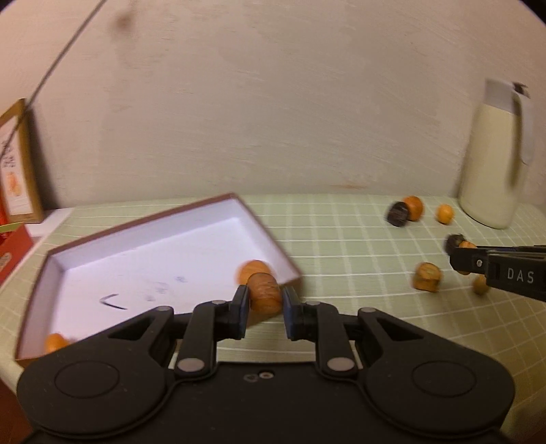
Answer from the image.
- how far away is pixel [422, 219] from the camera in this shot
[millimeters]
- Around 378 millimeters.
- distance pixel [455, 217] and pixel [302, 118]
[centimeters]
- approx 34 centimeters
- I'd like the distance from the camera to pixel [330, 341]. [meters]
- It's about 0.07 meters away.
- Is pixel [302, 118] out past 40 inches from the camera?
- No.
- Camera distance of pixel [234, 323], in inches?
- Estimated at 4 inches.
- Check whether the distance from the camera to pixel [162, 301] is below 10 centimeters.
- No.
